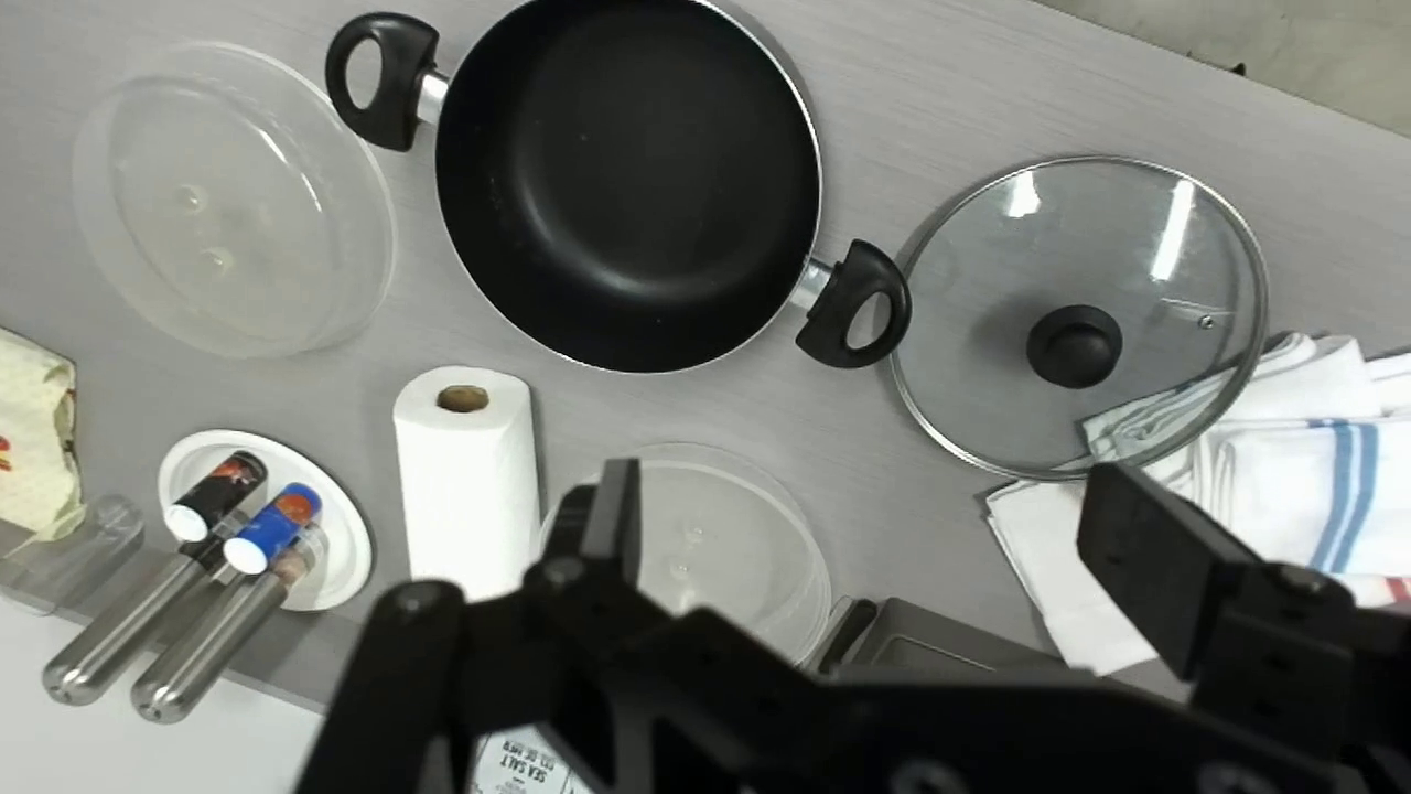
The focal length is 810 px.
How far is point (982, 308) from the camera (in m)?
0.601
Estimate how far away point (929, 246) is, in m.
0.586
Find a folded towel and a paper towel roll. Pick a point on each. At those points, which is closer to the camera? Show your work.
Folded towel: at (1269, 496), depth ~ 59.0 cm
Paper towel roll: at (467, 496), depth ~ 67.1 cm
Compare the depths: 59.0 < 67.1
Closer: folded towel
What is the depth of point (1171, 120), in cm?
51.5
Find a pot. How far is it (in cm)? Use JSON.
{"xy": [635, 189], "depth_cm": 59.2}
